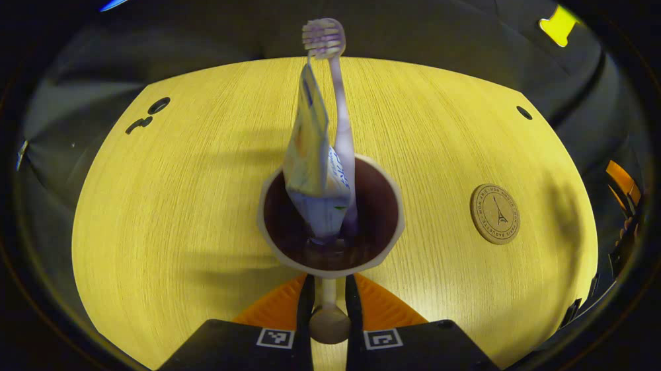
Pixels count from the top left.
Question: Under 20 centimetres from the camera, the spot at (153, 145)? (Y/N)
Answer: N.

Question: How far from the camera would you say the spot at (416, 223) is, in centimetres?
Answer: ~20.4 centimetres.

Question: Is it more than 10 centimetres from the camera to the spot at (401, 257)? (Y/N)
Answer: Y.

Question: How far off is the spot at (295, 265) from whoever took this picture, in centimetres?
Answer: ~9.0 centimetres.

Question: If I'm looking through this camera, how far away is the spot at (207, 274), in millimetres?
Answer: ~169 millimetres.

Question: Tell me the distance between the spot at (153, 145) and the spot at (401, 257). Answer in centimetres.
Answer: ~38.5 centimetres.

